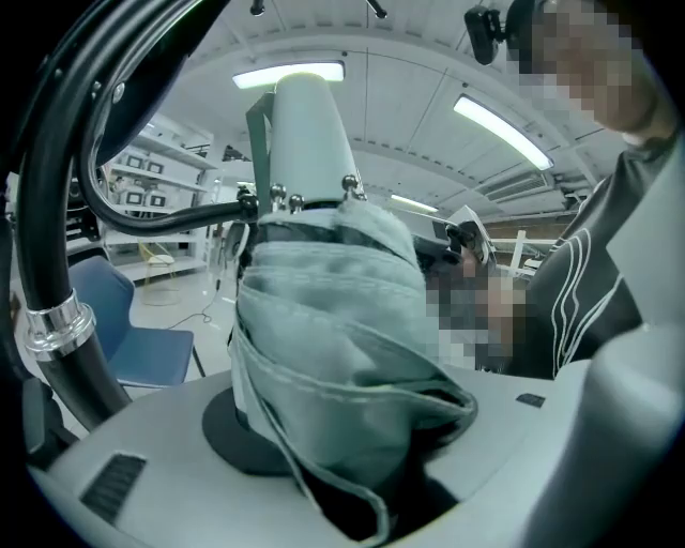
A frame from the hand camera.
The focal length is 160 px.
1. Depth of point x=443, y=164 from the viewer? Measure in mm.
2218
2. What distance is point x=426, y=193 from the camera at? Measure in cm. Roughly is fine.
351
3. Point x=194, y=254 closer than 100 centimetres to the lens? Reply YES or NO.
NO.
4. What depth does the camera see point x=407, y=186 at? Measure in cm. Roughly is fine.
354
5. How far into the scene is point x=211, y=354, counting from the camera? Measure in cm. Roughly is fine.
102
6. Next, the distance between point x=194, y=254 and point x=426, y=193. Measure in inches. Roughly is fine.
210
